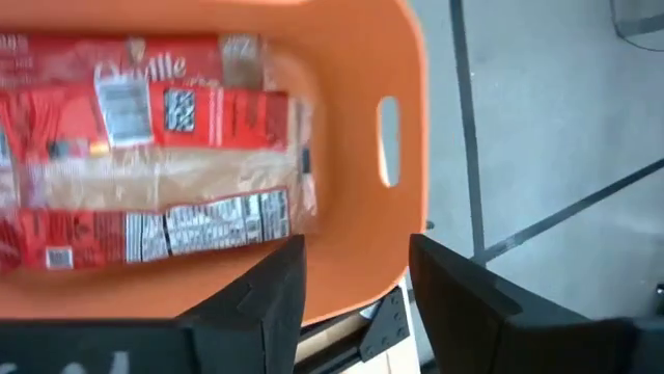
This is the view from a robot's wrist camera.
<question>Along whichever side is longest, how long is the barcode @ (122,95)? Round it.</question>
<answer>The real-world length of the barcode @ (122,95) comes to approximately 4 cm.</answer>
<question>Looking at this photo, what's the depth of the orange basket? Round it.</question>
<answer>The camera is separated from the orange basket by 22 cm.</answer>
